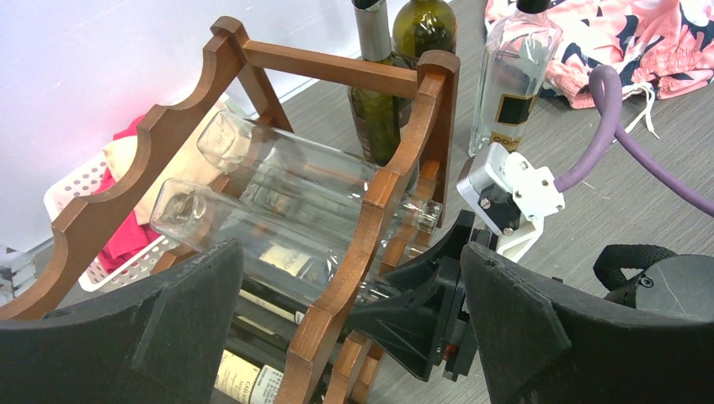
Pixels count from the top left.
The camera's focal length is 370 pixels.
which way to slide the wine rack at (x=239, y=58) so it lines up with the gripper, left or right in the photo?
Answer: right
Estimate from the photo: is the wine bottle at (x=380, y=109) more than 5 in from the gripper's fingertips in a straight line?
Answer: Yes
